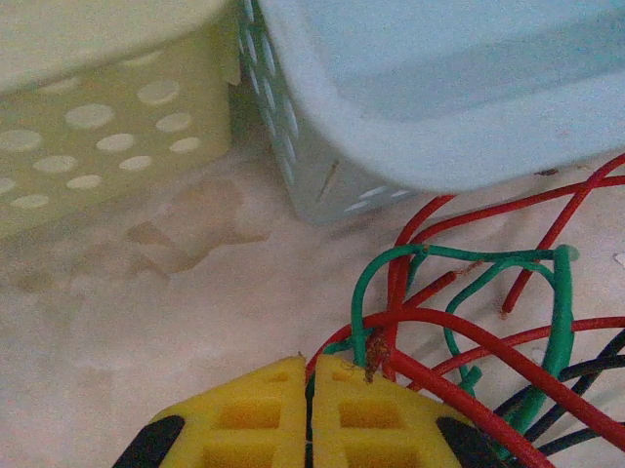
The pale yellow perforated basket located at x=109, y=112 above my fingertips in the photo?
Yes.
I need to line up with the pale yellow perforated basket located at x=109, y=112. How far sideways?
4.2cm left, more or less.
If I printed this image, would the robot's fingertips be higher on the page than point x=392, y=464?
Yes.
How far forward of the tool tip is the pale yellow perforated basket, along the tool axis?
1.3cm along the approach axis.
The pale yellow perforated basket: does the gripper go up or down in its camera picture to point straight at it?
Go up.
